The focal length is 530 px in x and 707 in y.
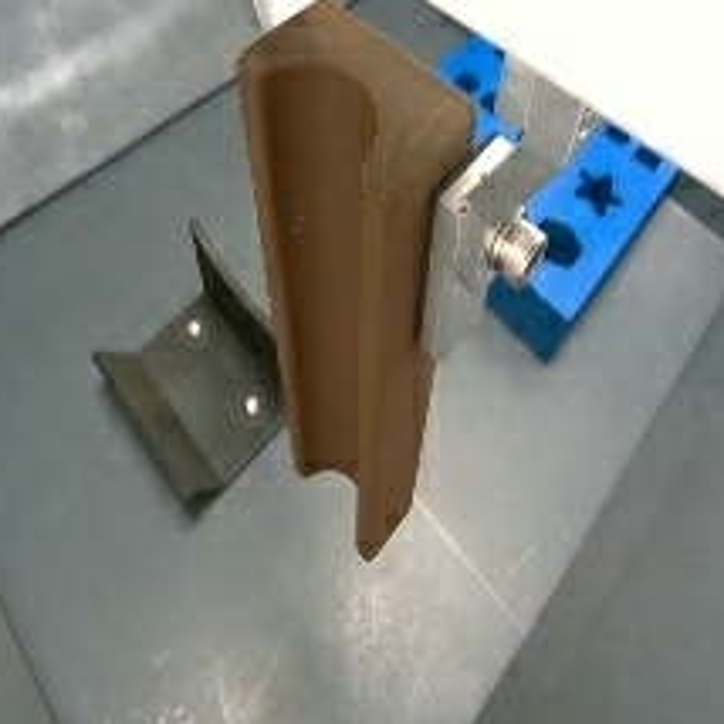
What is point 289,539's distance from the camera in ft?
1.263

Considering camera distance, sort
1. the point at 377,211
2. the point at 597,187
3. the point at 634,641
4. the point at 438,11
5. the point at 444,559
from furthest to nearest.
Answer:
the point at 438,11, the point at 597,187, the point at 444,559, the point at 634,641, the point at 377,211

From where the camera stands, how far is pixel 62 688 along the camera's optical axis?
334mm

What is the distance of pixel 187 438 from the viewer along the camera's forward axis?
39.9cm

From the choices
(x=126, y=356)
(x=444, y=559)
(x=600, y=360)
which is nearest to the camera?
(x=444, y=559)

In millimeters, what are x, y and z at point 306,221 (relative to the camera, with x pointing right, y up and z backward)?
(-16, 30, -148)

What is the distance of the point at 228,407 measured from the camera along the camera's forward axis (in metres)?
0.416

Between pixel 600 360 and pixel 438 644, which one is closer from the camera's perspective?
pixel 438 644

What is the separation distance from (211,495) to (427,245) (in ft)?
1.046

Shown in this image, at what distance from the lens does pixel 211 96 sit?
1.879 ft

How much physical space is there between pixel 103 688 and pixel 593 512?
0.361m

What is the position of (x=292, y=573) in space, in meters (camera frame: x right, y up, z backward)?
(-0.049, -0.113, -0.375)

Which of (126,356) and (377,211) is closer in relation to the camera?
(377,211)

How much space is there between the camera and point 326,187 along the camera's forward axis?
0.137m

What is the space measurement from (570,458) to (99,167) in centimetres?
48.4

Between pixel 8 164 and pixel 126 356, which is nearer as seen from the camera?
pixel 126 356

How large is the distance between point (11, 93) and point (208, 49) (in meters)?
0.193

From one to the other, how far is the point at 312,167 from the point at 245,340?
30.9cm

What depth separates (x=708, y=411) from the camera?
0.420 metres

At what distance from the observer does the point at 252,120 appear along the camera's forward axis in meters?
0.127

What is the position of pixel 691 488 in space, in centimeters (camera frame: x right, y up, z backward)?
(23.3, -6.7, -37.7)

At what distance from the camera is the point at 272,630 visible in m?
0.359

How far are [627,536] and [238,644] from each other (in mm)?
277
